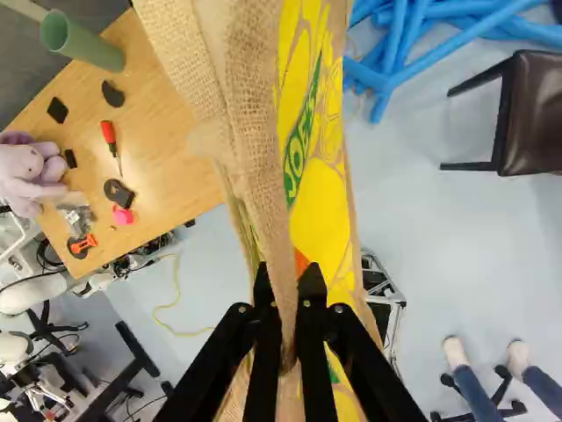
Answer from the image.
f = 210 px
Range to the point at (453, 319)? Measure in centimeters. The point at (453, 319) sits about 140.6 cm away.
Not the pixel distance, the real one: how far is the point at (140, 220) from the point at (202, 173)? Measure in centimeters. approx 29.2 cm
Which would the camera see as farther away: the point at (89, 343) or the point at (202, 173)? the point at (89, 343)
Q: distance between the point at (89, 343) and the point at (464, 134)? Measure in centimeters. Around 340.6 cm.
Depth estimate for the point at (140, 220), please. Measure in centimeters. Approximately 71.7 cm.
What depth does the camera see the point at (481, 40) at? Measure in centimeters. About 103.3 cm.
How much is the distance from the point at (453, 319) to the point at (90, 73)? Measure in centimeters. I'd say 220.9 cm.
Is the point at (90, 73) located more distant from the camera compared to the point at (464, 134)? no
